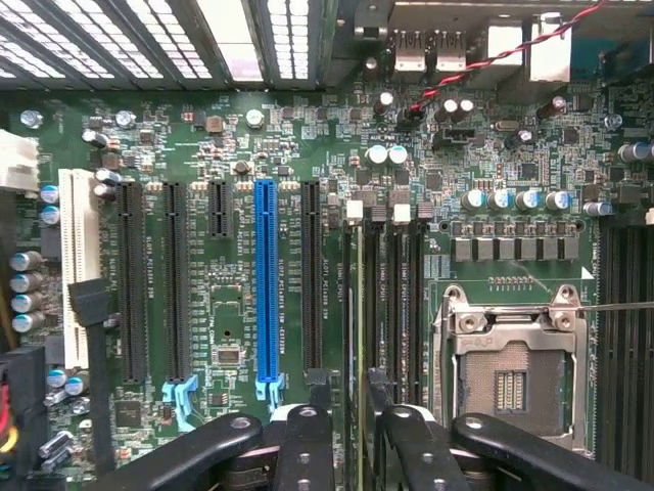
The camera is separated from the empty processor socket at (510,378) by 19.3 cm.
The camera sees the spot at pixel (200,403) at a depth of 18.9 cm.
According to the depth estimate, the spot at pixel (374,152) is 18.0 cm from the camera.
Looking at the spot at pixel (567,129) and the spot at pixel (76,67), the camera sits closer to the spot at pixel (76,67).
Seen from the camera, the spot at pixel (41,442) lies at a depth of 18.0 cm.
